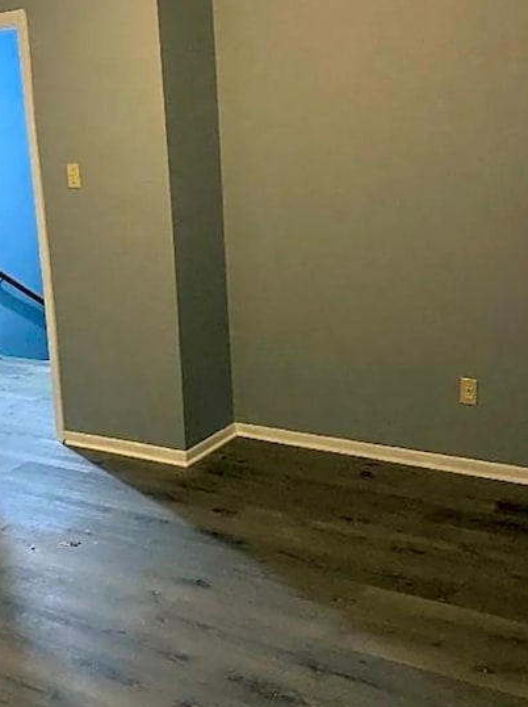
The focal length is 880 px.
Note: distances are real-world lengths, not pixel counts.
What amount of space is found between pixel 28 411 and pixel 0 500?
1152 millimetres

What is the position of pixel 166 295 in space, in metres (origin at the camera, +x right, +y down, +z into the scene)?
(-0.41, -0.24, 3.67)

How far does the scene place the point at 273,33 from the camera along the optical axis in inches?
142

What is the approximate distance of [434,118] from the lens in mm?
3357

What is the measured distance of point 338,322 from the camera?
3.76 meters

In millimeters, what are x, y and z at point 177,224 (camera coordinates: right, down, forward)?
(-356, -535, 3615)

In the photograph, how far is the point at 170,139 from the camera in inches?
138

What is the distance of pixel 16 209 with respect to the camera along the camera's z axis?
230 inches

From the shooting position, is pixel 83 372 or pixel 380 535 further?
pixel 83 372

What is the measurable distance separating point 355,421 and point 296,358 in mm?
373

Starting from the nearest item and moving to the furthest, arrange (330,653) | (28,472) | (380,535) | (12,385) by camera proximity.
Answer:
(330,653)
(380,535)
(28,472)
(12,385)

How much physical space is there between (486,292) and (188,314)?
121 centimetres

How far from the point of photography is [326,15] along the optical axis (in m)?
3.47

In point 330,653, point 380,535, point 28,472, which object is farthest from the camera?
point 28,472

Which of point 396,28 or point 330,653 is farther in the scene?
point 396,28

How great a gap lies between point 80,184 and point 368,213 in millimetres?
1234

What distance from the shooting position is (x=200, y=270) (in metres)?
3.80

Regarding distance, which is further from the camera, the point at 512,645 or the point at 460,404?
the point at 460,404

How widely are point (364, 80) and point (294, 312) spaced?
1.01 m

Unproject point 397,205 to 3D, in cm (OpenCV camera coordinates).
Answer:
(52, -58, 351)

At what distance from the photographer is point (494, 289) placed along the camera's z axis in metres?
3.40

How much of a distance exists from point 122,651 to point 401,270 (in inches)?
72.4

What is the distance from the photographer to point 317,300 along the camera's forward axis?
3.79 m
